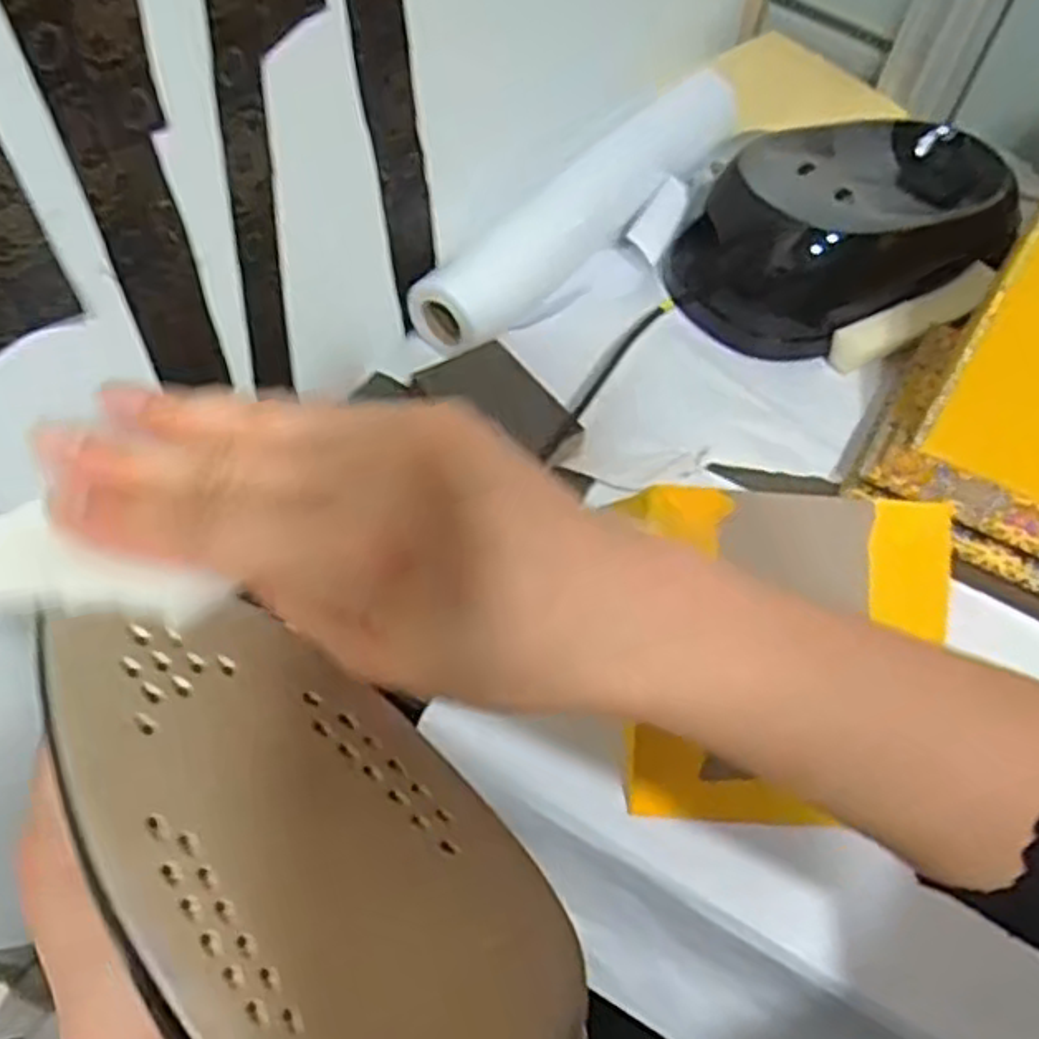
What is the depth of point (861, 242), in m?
0.664
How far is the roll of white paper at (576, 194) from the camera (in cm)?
70.6
